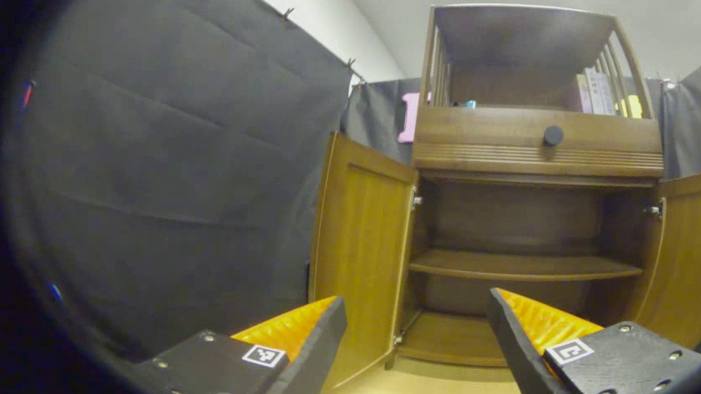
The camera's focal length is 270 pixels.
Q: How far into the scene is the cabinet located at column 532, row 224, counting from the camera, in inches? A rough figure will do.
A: It's roughly 23 in from the lens.
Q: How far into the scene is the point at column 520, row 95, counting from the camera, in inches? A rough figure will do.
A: It's roughly 24 in from the lens.
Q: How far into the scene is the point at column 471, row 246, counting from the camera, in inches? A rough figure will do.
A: It's roughly 26 in from the lens.
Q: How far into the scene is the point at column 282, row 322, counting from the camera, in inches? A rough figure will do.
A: It's roughly 4 in from the lens.
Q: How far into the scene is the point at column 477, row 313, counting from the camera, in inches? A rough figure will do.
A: It's roughly 26 in from the lens.
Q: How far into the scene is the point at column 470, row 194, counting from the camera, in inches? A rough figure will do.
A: It's roughly 27 in from the lens.
